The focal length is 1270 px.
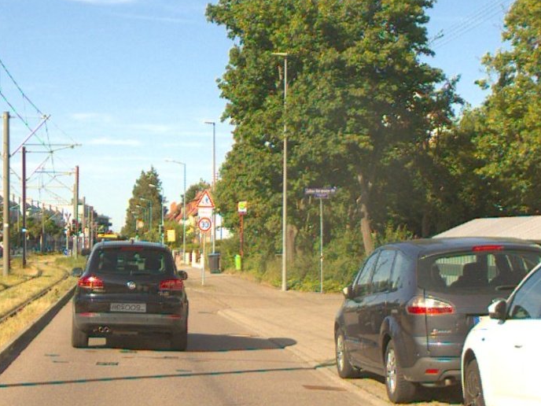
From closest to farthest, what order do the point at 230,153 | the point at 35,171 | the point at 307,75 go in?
the point at 307,75
the point at 230,153
the point at 35,171

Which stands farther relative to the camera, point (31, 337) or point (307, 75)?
point (307, 75)

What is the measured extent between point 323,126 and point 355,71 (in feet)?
7.75

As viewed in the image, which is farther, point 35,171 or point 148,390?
point 35,171

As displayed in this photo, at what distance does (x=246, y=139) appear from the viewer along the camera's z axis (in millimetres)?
52463

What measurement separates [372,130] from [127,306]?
29.7m

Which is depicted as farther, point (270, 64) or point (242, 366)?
point (270, 64)

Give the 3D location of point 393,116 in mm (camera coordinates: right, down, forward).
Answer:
(4442, -2970, 47053)

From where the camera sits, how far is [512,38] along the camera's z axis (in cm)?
5246

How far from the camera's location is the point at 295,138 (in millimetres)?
48201

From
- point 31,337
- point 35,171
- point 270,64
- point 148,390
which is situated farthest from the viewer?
point 35,171

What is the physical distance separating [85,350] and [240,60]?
33201mm

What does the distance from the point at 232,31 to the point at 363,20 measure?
6.64m

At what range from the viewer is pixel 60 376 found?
50.2ft

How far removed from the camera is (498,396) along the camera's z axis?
33.5 feet

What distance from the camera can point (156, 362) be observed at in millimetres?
17639

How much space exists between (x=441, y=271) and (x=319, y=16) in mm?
32490

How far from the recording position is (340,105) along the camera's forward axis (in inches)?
1819

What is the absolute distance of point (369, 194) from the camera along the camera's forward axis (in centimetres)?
5423

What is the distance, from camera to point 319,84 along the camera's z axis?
4683 cm

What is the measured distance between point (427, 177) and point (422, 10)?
734 centimetres

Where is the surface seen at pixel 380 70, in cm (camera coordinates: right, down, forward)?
(400, -463, 4750)

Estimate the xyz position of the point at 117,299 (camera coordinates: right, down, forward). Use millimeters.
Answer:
(-2276, 1373, 18826)
